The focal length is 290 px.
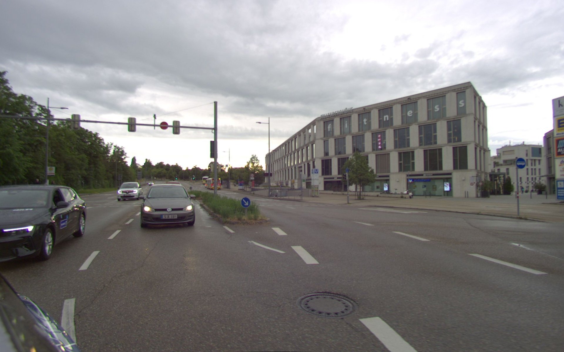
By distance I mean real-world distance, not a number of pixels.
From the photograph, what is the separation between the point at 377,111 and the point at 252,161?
963 inches

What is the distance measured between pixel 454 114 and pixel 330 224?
137 feet

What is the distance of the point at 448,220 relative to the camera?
14.3 meters

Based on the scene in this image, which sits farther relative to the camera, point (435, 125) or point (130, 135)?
point (435, 125)

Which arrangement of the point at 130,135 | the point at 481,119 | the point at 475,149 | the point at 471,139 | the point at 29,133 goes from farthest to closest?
the point at 481,119
the point at 475,149
the point at 471,139
the point at 29,133
the point at 130,135

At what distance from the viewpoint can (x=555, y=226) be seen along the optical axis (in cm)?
1217

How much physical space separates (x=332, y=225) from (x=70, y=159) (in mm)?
54826

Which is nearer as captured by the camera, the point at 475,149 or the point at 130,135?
the point at 130,135

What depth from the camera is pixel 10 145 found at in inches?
1095

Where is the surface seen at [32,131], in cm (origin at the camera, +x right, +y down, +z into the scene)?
(-2971, -515, 3550)

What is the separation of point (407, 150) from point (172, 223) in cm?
4658

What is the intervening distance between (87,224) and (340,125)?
55211 millimetres

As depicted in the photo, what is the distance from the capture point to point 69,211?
7018 millimetres

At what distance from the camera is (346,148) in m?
57.8

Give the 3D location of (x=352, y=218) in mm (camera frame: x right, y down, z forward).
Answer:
(3616, 2067, 14140)

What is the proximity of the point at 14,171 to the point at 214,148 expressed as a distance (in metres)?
20.2

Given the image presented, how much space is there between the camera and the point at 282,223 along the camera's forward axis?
40.1 ft

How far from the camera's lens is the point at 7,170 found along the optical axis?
1065 inches

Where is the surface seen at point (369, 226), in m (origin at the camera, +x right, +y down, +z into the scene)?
(3.48, 1.90, 11.03)

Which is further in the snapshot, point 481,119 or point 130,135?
point 481,119

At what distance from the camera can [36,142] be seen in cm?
3578

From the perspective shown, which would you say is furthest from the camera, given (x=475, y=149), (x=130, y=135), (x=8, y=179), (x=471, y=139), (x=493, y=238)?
(x=475, y=149)

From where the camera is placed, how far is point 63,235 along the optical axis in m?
6.61
